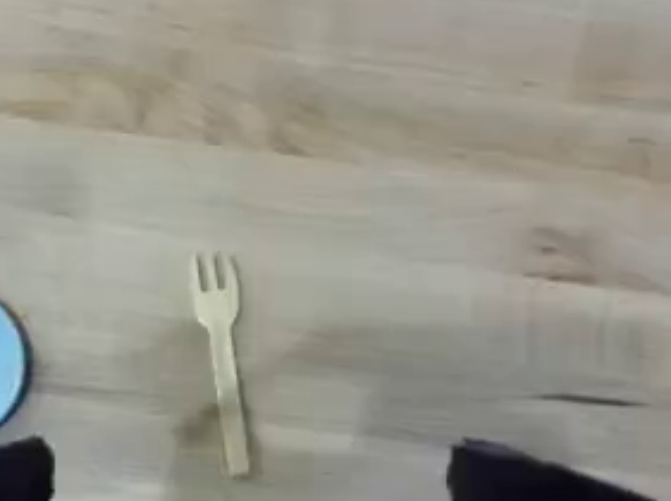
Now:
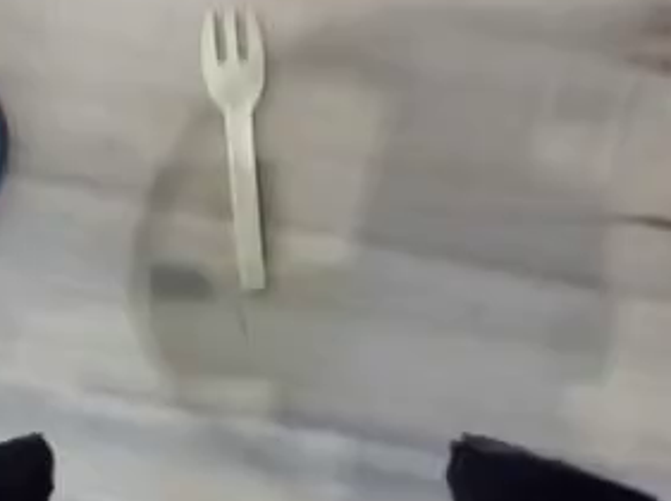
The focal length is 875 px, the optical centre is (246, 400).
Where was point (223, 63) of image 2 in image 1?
[206, 292]
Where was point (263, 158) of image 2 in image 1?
[243, 371]
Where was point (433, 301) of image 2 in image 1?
[395, 476]
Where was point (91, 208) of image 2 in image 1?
[101, 415]
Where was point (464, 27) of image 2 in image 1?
[392, 259]
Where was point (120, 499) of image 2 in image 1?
out of view
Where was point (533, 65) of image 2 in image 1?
[450, 284]
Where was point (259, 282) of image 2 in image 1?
[244, 468]
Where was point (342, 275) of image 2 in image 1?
[315, 458]
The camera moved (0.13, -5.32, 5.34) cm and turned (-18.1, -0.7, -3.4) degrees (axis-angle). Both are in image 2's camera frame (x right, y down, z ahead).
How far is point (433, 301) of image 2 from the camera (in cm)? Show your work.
Match in image 1: (395, 476)
Lens distortion: small
With the camera's turn undone = (395, 476) rotated by (18.1, 0.7, 3.4) degrees = (413, 205)
Parallax in y = 205 - 301 = -96 px
Pixels from centre = 205 - 400 = -195 px
Depth = (focal length * move down - pixels from centre * move ahead) / parallax = (875 * (-5.32) - (-195) * 5.34) / (-96) = (-4655 - (-1041.3)) / (-96) = -3613.7 / (-96) = 37.6 cm
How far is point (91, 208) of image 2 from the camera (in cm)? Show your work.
Match in image 1: (101, 415)
Lens distortion: small
With the camera's turn undone = (101, 415) rotated by (18.1, 0.7, 3.4) degrees = (113, 122)
Parallax in y = 122 - 208 = -86 px
Pixels from centre = 122 - 400 = -278 px
Depth = (focal length * move down - pixels from centre * move ahead) / parallax = (875 * (-5.32) - (-278) * 5.34) / (-86) = (-4655 - (-1484.52)) / (-86) = -3170.48 / (-86) = 36.9 cm
